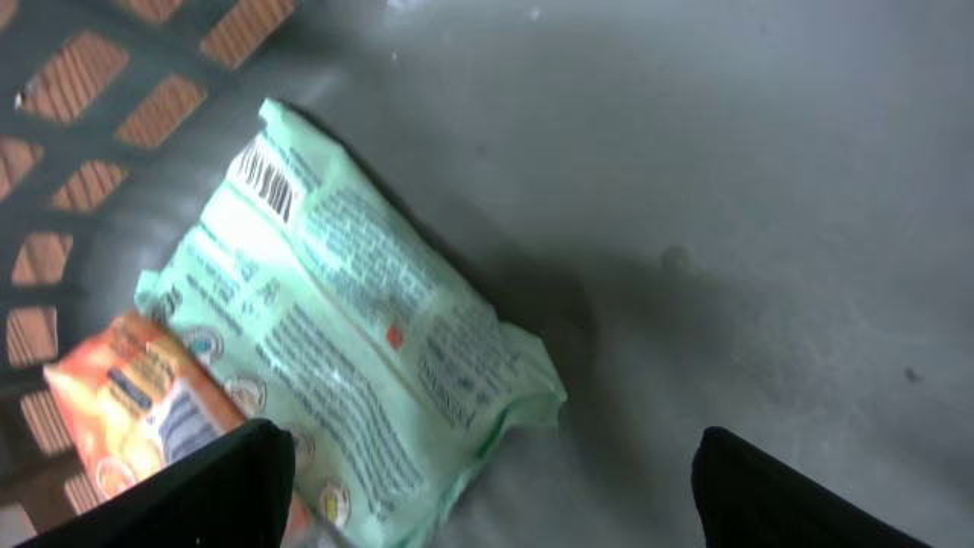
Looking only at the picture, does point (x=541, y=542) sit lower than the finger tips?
Yes.

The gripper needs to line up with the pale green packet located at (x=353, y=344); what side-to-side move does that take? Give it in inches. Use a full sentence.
Centering the tool tip on the pale green packet located at (x=353, y=344) calls for a sideways translation of 1.4 inches to the left.

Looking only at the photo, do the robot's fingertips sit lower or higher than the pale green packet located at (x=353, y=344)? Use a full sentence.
The robot's fingertips are lower in the photo.

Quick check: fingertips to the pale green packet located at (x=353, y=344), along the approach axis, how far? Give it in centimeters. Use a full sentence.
For the fingertips to be even with the pale green packet located at (x=353, y=344), the arm must advance 4.0 centimeters.

